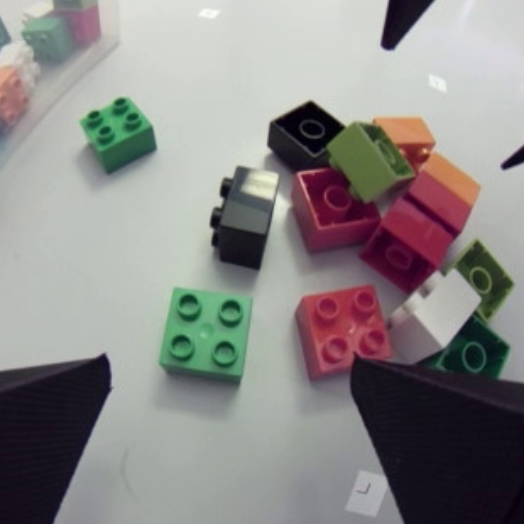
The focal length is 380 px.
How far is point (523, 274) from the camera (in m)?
0.17
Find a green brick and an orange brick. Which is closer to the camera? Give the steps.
Green brick: at (205, 337), depth ≈ 14.1 cm
Orange brick: at (2, 92), depth ≈ 17.0 cm
Comparison: 14.1 < 17.0
Answer: green brick
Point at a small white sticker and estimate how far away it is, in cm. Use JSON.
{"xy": [371, 484], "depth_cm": 13.4}
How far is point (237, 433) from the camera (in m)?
0.14
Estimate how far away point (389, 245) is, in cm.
16.0
